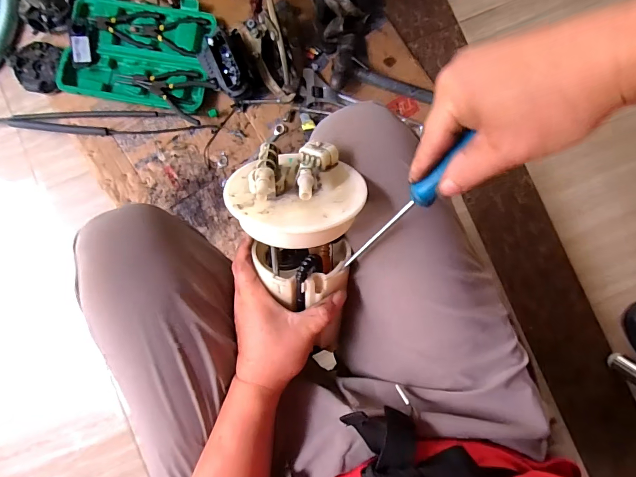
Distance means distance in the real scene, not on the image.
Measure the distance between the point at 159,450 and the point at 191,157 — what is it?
0.588 meters

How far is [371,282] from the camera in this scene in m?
0.357

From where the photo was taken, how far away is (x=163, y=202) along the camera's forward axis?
30.37 inches

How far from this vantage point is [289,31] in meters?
0.773

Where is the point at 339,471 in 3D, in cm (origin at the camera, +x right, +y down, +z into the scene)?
(1.9, 20.2, 31.6)

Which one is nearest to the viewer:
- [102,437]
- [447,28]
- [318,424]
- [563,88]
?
[563,88]

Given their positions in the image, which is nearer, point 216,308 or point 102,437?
point 216,308

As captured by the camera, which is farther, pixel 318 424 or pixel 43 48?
pixel 43 48

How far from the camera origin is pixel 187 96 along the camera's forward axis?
773 millimetres

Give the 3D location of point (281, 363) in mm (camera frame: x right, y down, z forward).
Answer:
(-32, 110, 323)

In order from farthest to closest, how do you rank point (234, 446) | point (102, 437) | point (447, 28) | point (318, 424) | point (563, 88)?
1. point (447, 28)
2. point (102, 437)
3. point (318, 424)
4. point (234, 446)
5. point (563, 88)

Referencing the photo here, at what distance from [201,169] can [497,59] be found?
2.209ft

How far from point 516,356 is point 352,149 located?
26.2cm

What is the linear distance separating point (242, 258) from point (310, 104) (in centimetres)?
52.2

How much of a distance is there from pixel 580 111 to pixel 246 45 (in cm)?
73.2

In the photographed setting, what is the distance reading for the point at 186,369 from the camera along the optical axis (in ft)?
1.073

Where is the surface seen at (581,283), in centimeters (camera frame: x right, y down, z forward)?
(55.1, 9.4, 77.0)

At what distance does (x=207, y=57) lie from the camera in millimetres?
733

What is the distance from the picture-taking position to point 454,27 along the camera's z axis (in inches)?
32.25

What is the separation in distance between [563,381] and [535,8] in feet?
2.556

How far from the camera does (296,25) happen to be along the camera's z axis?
779mm

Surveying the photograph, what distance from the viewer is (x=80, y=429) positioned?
2.364 feet

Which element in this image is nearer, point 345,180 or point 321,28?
point 345,180
